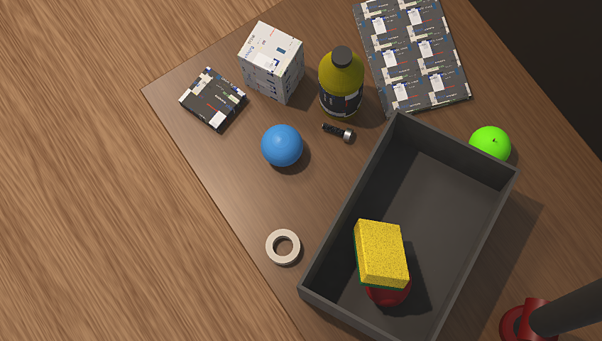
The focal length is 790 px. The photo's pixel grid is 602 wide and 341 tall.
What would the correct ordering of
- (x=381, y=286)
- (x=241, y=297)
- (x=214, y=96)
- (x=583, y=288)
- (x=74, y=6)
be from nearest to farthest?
(x=583, y=288) → (x=381, y=286) → (x=214, y=96) → (x=241, y=297) → (x=74, y=6)

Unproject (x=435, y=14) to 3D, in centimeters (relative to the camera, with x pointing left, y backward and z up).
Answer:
(-22.3, -131.4, 25.9)

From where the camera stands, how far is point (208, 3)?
215.1 cm

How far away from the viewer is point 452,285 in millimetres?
1195

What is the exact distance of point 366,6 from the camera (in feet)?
4.341

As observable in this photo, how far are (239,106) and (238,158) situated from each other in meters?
0.086

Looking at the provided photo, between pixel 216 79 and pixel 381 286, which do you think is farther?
pixel 216 79

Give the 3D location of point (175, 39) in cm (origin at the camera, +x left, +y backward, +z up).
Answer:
(33.6, -212.4, 35.1)

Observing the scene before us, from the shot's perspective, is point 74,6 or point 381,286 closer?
point 381,286

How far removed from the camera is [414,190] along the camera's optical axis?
4.088 ft

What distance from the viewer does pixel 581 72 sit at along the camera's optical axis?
4.727 ft

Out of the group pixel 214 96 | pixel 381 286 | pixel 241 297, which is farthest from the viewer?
pixel 241 297

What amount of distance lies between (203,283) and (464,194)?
2.917ft

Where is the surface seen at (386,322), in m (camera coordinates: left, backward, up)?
(-0.129, -1.191, -0.229)

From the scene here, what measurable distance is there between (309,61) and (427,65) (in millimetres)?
195

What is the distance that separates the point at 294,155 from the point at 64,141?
40.54 inches

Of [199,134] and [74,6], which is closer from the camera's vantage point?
[199,134]

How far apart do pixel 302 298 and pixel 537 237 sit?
0.375 metres

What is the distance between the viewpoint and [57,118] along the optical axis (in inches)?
81.65

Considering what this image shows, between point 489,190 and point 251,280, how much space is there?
845 mm

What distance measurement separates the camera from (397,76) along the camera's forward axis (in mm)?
1286

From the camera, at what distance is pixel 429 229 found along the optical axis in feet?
4.028

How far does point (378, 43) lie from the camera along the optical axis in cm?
130.4
